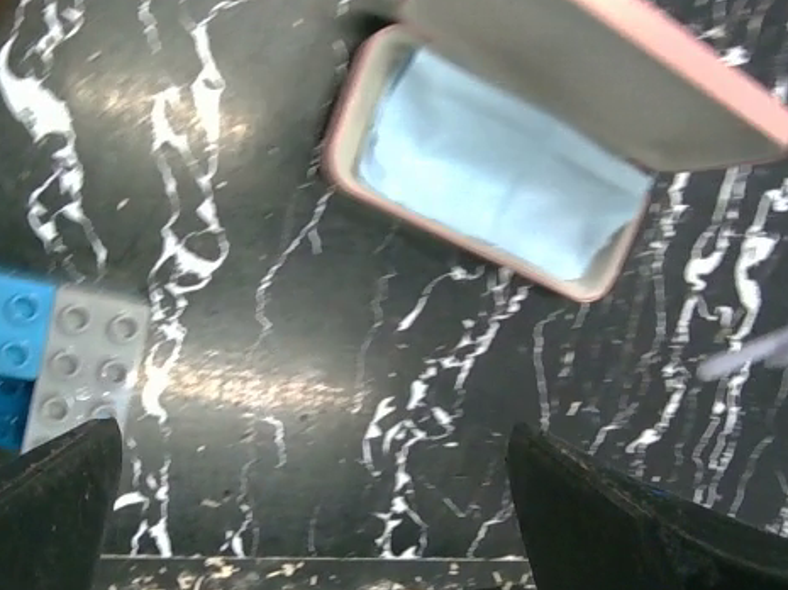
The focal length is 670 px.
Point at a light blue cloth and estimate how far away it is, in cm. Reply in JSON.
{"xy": [460, 151], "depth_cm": 28.9}
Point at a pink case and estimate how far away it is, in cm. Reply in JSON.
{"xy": [632, 78], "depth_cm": 24.7}
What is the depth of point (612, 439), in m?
0.378
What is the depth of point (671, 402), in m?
0.388
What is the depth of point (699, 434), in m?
0.403
